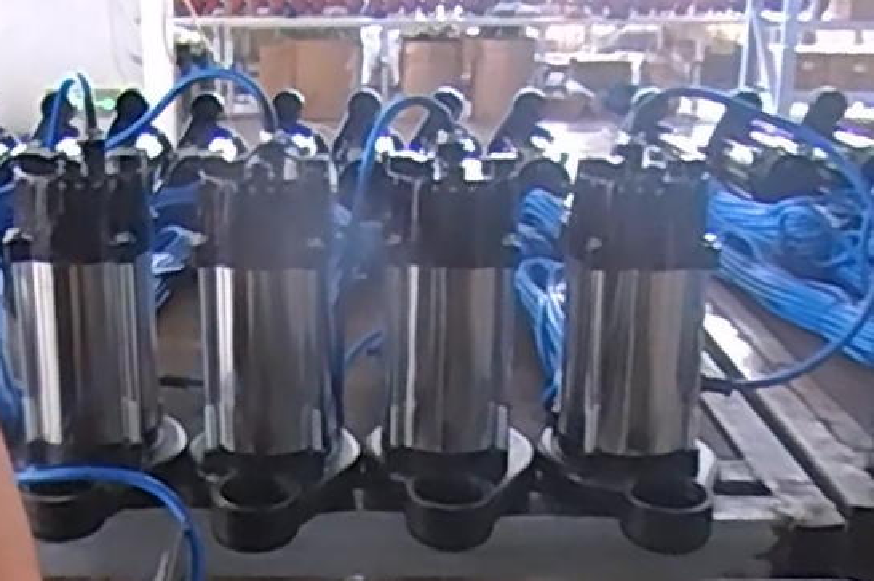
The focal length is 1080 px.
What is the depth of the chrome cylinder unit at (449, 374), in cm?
73.4
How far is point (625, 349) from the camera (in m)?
0.670
